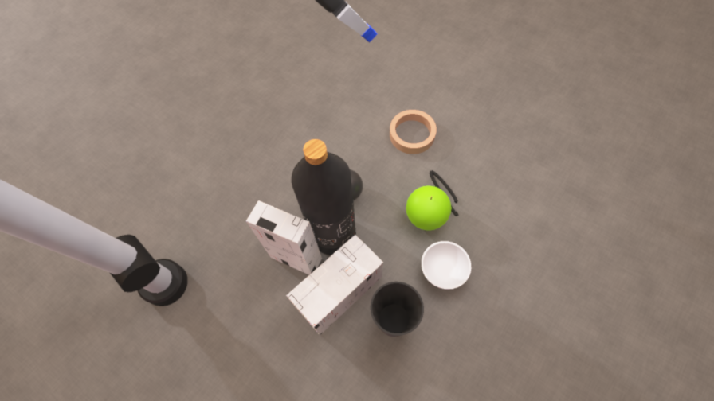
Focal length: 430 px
[request] Which is more close to camera, pixel (106,133) or the box located at (285,237)?
[a] pixel (106,133)
[b] the box located at (285,237)
[reply] b
[request] From this vantage point, how far off is pixel (429,260)?
[a] 53.3 inches
[b] 31.8 inches
[c] 89.5 inches
[reply] b
[request] Can you measure the bowl located at (445,265) to the box located at (285,237)?
[a] 25.7 inches
[b] 12.7 inches
[reply] b
[request] Guess how far pixel (441,270) is from the lens.
[a] 68.6 inches
[b] 31.6 inches
[c] 6.7 inches
[d] 14.6 inches
[reply] b
[request] Is the gap between the camera and the bowl located at (445,265) smaller than 65 inches?
[a] Yes
[b] No
[reply] a
